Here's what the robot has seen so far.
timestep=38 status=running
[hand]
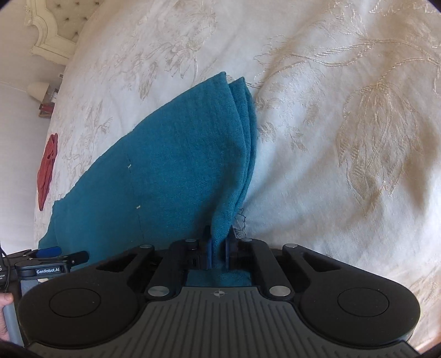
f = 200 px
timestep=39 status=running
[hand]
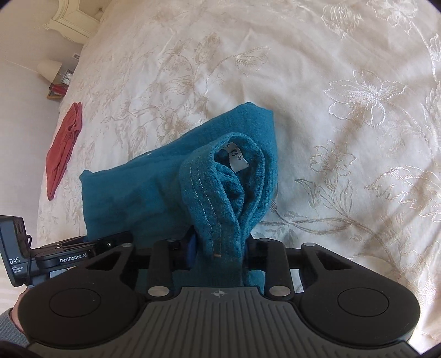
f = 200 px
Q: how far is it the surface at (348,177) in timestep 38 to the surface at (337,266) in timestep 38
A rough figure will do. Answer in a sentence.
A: The vector from the surface at (348,177) in timestep 38 to the surface at (337,266) in timestep 38 has a length of 0.05 m.
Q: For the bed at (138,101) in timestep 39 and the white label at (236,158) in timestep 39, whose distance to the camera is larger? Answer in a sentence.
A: Of the bed at (138,101) in timestep 39 and the white label at (236,158) in timestep 39, the one farther from the camera is the bed.
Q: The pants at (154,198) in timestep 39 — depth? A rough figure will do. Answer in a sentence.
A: The distance between the lens and the pants at (154,198) in timestep 39 is 0.18 m.
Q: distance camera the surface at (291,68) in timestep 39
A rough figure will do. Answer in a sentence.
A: The z-distance from the camera to the surface at (291,68) in timestep 39 is 0.17 m.
